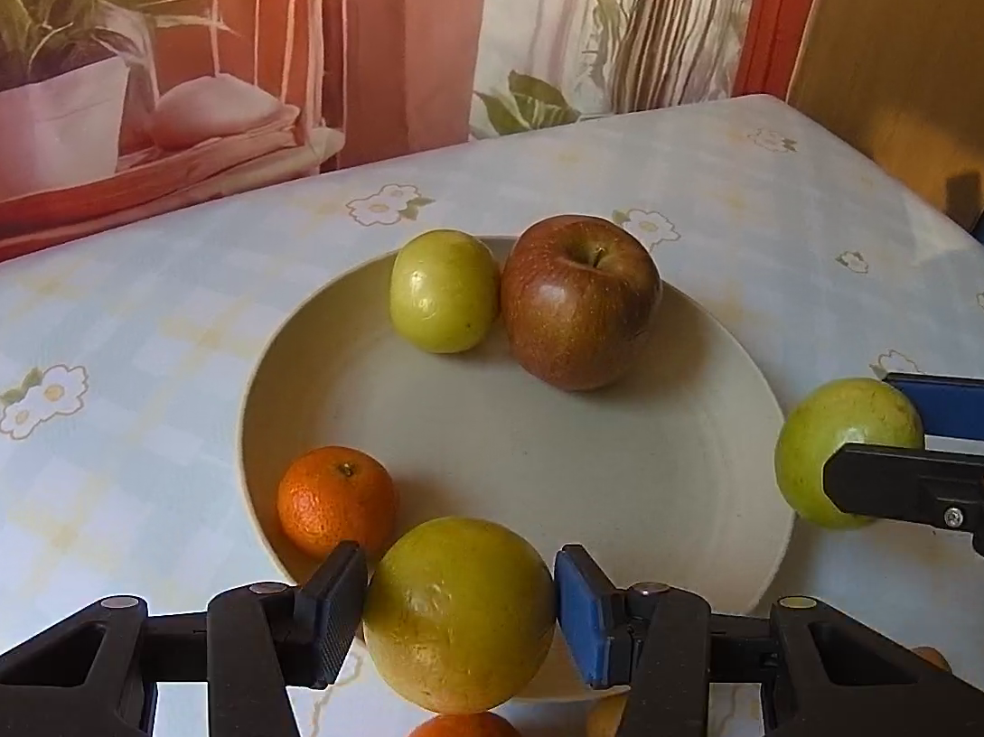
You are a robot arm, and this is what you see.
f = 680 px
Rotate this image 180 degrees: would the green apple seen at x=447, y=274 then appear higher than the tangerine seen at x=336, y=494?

no

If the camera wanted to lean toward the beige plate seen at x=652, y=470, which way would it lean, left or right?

right

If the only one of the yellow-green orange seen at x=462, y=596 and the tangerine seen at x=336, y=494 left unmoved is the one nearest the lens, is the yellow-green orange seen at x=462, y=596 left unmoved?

yes

